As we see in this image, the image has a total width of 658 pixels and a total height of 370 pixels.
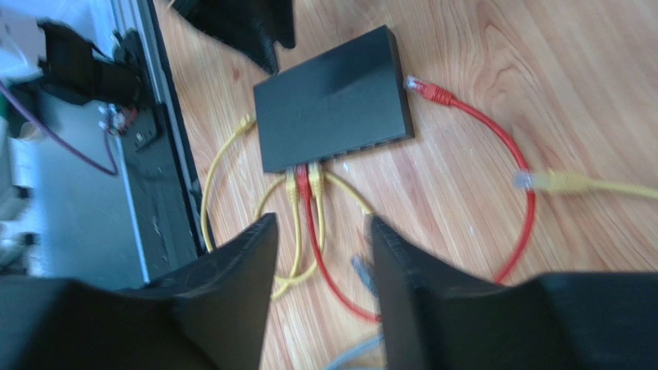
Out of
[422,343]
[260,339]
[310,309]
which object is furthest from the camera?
[310,309]

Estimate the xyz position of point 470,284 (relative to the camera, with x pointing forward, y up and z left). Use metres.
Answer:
(0.071, -0.022, -0.031)

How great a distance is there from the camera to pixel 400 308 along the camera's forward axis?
86 millimetres

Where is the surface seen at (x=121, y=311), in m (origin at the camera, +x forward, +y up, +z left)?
(0.043, -0.017, 0.027)

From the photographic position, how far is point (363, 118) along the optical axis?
30.0cm

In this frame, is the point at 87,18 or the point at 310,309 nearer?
the point at 310,309

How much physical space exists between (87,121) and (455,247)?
0.660m

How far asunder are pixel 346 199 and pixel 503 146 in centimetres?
14.7

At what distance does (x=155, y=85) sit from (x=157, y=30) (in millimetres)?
94

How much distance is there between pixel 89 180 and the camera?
1.949 ft

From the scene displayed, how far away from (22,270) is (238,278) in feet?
3.079

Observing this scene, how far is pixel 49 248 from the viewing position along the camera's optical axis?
2.183ft

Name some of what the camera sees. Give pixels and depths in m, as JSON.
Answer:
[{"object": "red plug", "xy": [303, 175], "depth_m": 0.341}]

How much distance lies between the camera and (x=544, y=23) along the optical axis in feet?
0.821

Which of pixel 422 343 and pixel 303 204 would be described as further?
pixel 303 204

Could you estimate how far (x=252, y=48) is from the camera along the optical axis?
26.0 centimetres

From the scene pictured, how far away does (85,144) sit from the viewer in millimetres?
610

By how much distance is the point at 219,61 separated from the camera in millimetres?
437
